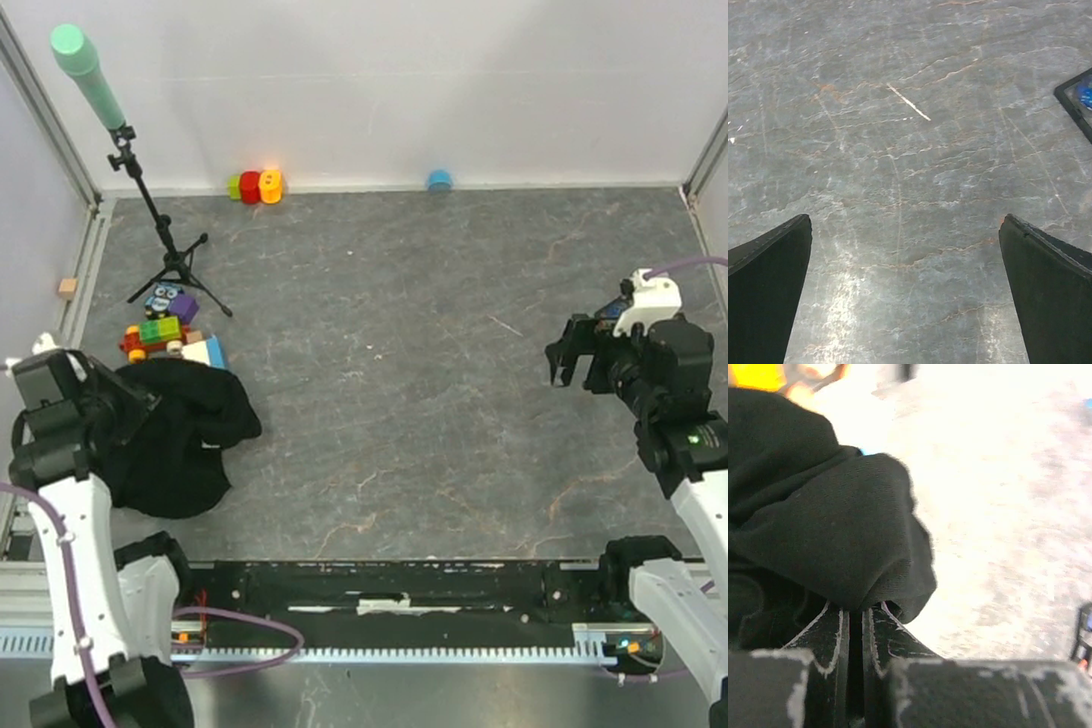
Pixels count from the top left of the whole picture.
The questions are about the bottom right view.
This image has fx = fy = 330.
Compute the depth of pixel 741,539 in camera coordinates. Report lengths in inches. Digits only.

4.9

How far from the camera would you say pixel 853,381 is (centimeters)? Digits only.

28.5

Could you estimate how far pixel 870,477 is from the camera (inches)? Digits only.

5.1

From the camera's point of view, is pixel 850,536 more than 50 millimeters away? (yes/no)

yes

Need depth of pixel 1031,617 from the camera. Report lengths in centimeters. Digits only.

61.6

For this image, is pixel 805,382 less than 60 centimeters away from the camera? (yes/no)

yes

